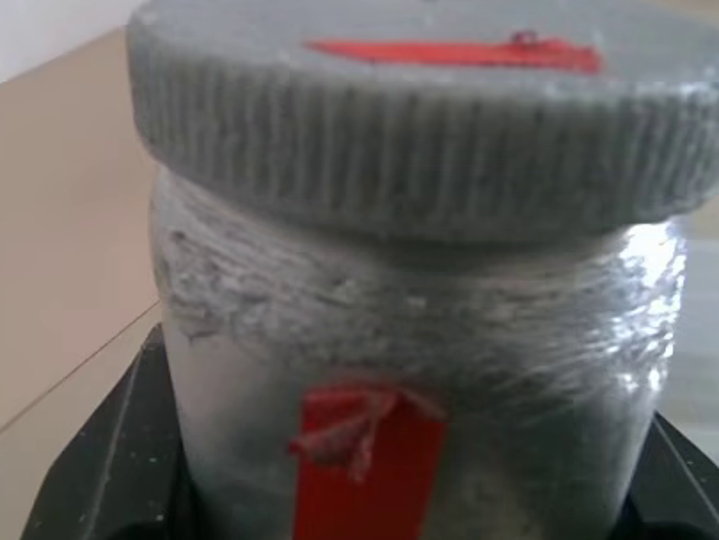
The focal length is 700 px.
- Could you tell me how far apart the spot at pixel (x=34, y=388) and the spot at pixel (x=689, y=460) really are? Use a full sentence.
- Measured point to point, the spot at pixel (x=34, y=388) and the spot at pixel (x=689, y=460) are 26.9cm apart.
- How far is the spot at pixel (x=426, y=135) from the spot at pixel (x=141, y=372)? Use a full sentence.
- Measured point to point, the spot at pixel (x=426, y=135) and the spot at pixel (x=141, y=372) are 3.9cm apart.
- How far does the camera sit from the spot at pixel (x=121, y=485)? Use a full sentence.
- Looking through the camera, the spot at pixel (x=121, y=485) is about 5.9cm away.
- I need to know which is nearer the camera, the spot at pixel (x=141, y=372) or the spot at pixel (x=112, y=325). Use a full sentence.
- Of the spot at pixel (x=112, y=325) and the spot at pixel (x=141, y=372), the one nearer the lens is the spot at pixel (x=141, y=372).
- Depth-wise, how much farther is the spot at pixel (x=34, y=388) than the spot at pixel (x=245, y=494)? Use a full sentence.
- Compared with the spot at pixel (x=245, y=494), the spot at pixel (x=34, y=388) is farther from the lens by 22.0cm.
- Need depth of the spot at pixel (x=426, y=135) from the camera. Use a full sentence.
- As far as I can tell, the spot at pixel (x=426, y=135) is 5.3cm from the camera.
